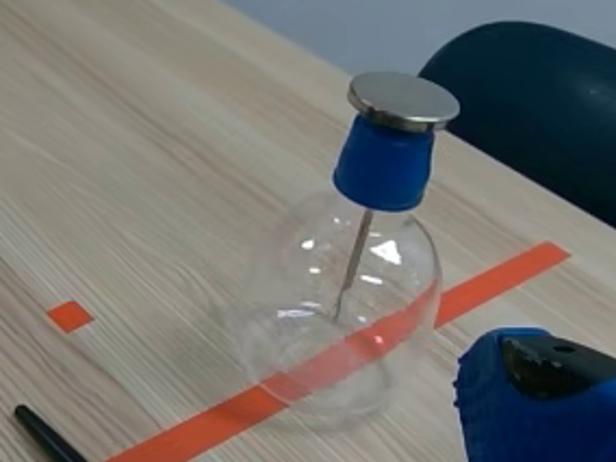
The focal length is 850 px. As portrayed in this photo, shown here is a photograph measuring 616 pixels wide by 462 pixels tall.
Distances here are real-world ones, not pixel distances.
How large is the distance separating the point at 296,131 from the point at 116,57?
0.169 m

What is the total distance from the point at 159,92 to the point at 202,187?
136 mm

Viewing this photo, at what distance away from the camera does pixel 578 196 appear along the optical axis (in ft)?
2.365

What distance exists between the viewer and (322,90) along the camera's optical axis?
73.8 cm

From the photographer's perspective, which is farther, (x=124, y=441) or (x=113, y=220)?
(x=113, y=220)

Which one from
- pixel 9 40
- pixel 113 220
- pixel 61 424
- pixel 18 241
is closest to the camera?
pixel 61 424

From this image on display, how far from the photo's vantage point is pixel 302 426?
415mm

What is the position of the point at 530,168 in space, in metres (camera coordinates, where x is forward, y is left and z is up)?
(0.737, -0.179, 0.049)

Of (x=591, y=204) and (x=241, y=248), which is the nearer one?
(x=241, y=248)

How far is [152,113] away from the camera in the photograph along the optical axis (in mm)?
641

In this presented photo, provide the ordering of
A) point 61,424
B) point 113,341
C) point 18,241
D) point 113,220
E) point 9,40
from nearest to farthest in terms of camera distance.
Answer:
1. point 61,424
2. point 113,341
3. point 18,241
4. point 113,220
5. point 9,40

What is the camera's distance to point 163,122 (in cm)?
63.5

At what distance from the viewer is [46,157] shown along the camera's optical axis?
0.564m

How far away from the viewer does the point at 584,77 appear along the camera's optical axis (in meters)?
0.723

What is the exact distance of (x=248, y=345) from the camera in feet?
1.437

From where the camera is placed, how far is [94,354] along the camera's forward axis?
0.421 metres

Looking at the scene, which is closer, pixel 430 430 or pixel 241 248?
pixel 430 430

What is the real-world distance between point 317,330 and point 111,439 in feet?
0.354

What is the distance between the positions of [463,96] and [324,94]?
120 millimetres

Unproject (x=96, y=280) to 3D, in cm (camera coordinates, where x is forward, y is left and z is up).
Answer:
(46.9, 11.9, -2.8)

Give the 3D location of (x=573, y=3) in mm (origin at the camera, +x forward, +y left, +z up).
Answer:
(1140, -323, 278)

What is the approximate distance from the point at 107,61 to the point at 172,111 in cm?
9.1

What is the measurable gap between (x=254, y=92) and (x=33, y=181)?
0.758 ft
